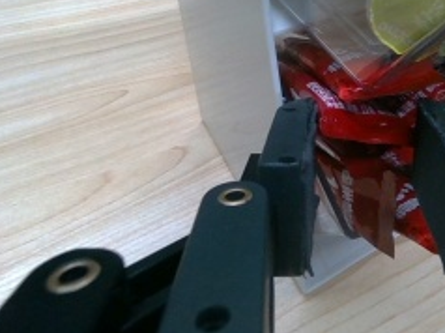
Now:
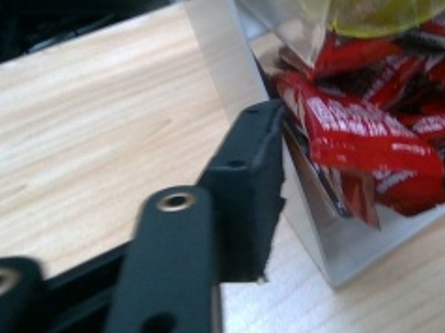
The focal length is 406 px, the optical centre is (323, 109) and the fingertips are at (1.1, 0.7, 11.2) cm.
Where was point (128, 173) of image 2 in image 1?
[74, 146]
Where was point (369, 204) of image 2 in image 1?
[382, 229]
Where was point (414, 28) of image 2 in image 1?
out of view
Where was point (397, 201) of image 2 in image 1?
[417, 231]
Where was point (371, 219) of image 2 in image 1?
[383, 244]
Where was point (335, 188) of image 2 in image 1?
[342, 207]
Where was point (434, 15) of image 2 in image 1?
out of view
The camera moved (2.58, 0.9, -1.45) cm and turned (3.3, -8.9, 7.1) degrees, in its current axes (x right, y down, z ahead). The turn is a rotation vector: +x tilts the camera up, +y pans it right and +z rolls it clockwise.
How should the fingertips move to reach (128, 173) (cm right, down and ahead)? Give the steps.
In image 1: (74, 146)
Lens distortion: small
Without the rotation = (74, 146) rotated by (-3.3, 8.9, -7.1) degrees = (159, 191)
Disparity in x = 159 - 128 = 31 px
Pixels from centre = 159 - 323 = -164 px
Depth = (focal length * move right - pixels from centre * move ahead) / disparity = (406 * 2.58 - (-164) * (-1.45)) / 31 = (1047.48 - 237.8) / 31 = 809.68 / 31 = 26.1 cm
Right of the camera = (x - centre x) * depth / focal length = (128 - 323) * 26.1 / 406 = -12.5 cm
Down from the camera = (y - centre y) * depth / focal length = (173 - 109) * 26.1 / 406 = 4.1 cm
From the fingertips = (right, down, depth) - fingertips = (-12.5, 4.1, 26.1) - (1.1, 0.7, 11.2) = (-13.6, 3.4, 14.9) cm
Between the fingers? no
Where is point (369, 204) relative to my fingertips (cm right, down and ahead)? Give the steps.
In image 1: (382, 229)
Lens distortion: small
Without the rotation = (382, 229) rotated by (-3.3, 8.9, -7.1) degrees = (467, 247)
Disparity in x = 467 - 369 = 98 px
Pixels from centre = 467 - 323 = 144 px
Depth = (focal length * move right - pixels from centre * move ahead) / disparity = (406 * 2.58 - 144 * (-1.45)) / 98 = (1047.48 - (-208.8)) / 98 = 1256.28 / 98 = 12.8 cm
Right of the camera = (x - centre x) * depth / focal length = (369 - 323) * 12.8 / 406 = 1.5 cm
Down from the camera = (y - centre y) * depth / focal length = (204 - 109) * 12.8 / 406 = 3.0 cm
From the fingertips = (right, down, depth) - fingertips = (1.5, 3.0, 12.8) - (1.1, 0.7, 11.2) = (0.4, 2.3, 1.6) cm
Between the fingers? no
